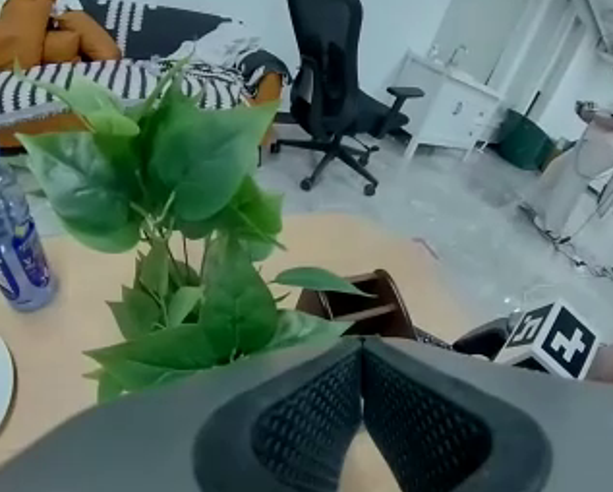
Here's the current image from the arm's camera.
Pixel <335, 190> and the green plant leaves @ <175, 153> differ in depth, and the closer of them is the green plant leaves @ <175, 153>.
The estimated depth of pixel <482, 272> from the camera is 1.36 m.
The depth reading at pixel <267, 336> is 0.21 m.
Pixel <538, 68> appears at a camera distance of 2.89 m.
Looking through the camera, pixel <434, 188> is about 1.93 m away.
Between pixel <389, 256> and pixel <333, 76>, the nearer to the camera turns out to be pixel <389, 256>.
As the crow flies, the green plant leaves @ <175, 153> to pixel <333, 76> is 1.19 m.
